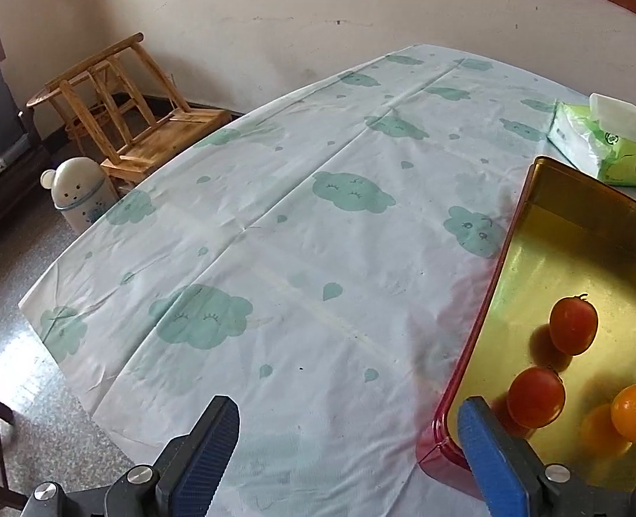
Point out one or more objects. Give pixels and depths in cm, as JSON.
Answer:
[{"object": "tomatoes", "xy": [535, 398], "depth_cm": 13.6}, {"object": "wooden chair", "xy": [128, 102], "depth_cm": 105.1}, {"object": "small white bin", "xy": [79, 196], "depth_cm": 106.4}]

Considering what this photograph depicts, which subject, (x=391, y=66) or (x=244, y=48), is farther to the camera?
(x=244, y=48)

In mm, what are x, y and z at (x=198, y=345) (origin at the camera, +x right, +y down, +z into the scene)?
(-71, 49, 199)

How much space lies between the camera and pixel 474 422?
0.09 m

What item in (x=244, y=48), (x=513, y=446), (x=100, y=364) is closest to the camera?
(x=513, y=446)

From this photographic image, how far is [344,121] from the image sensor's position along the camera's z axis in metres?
0.37

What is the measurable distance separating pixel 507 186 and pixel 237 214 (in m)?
0.23

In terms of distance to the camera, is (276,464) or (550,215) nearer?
(276,464)

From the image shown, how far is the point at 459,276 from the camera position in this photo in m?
0.22

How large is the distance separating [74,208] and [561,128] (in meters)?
1.37

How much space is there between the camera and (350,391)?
17.4cm

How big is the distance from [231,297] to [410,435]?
13.4cm

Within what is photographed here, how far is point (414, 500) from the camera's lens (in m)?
0.13

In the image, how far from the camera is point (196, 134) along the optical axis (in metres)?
1.08

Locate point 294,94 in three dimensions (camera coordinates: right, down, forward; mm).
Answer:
(-33, -213, 430)

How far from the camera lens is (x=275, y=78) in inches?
49.58

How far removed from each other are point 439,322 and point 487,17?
2.809 feet

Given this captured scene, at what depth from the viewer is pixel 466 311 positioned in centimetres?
20.1
